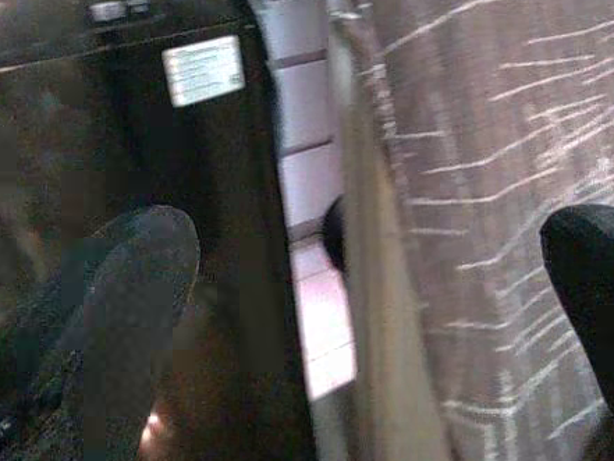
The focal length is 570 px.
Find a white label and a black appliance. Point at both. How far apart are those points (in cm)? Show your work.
White label: at (203, 70), depth ≈ 46.9 cm
Black appliance: at (57, 100), depth ≈ 40.8 cm
Difference across the image ≈ 9.8 cm
Depth difference = 46.9 - 40.8 = 6.1 cm
Total distance = √(difference across the image² + depth difference²) = √(9.8² + 6.1²) = 11.5 cm
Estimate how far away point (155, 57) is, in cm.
44.1
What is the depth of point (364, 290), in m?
0.538
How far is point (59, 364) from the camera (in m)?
0.062
